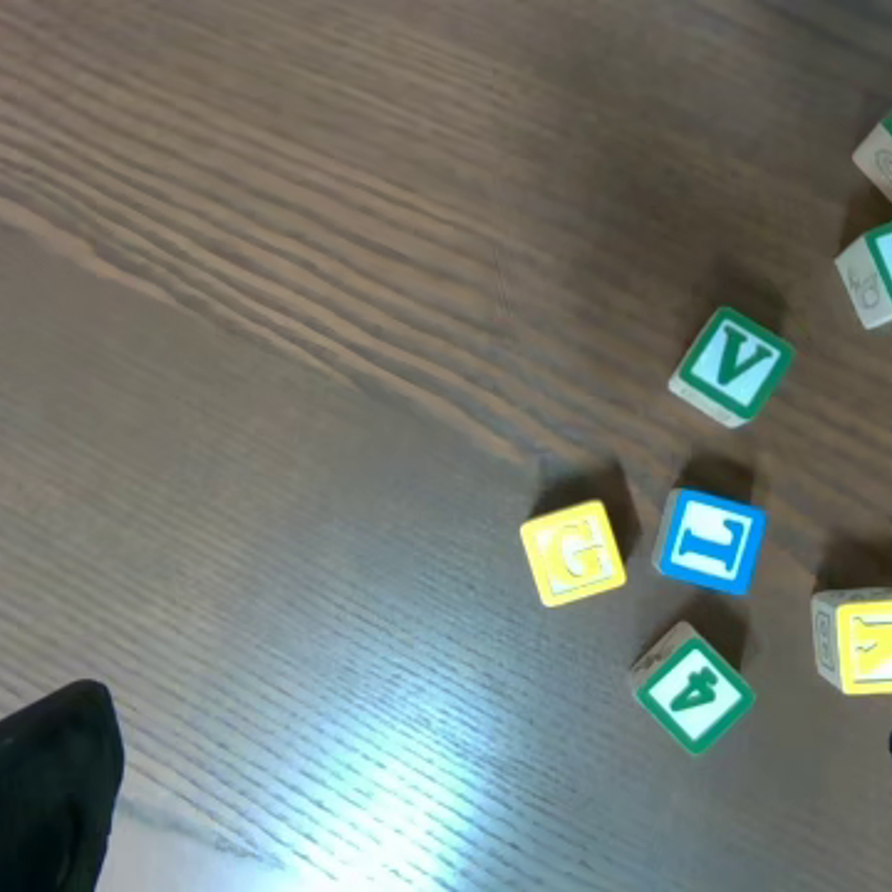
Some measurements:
<question>When passing the blue block near (709, 536) over to the yellow block near (568, 536), does the object travel rightward in the photo?</question>
<answer>No</answer>
<question>If this photo were mirrored by mistake, on which side of the yellow block near (568, 536) would the blue block near (709, 536) appear, right or left?</question>
<answer>Left</answer>
